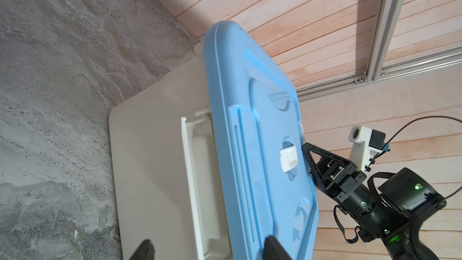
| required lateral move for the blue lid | right |
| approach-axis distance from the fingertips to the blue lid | 0.08 metres |
